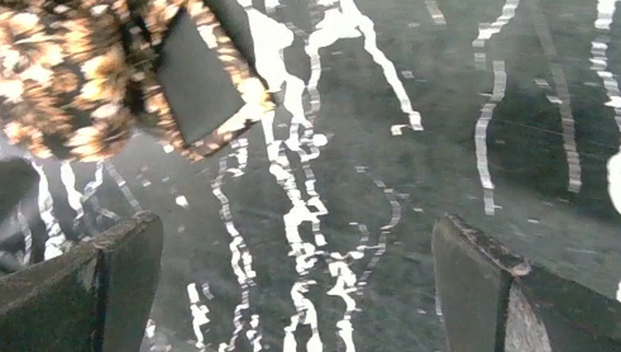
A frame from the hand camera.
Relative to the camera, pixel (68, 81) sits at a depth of 21.9 centimeters.
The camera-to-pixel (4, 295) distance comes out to 8.9 centimeters.
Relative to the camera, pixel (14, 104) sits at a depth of 23.1 centimeters.
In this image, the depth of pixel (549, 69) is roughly 16.3 centimeters.
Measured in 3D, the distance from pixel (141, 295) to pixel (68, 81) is 12.3 centimeters.
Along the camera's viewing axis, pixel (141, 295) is 13.2 centimeters out.
